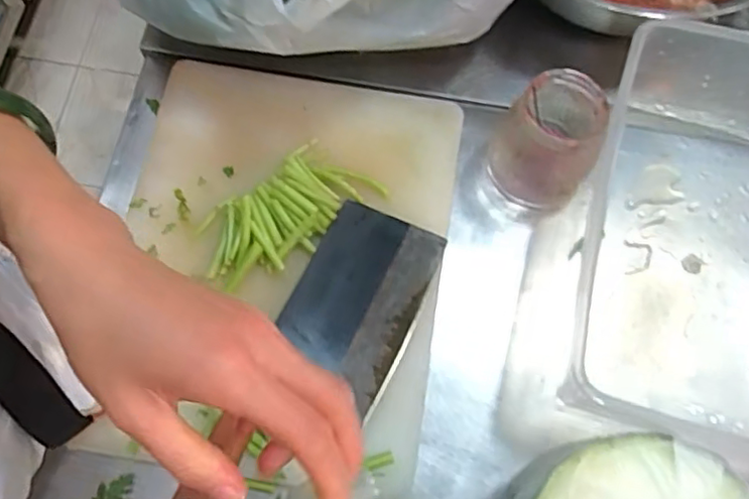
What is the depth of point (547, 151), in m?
0.487
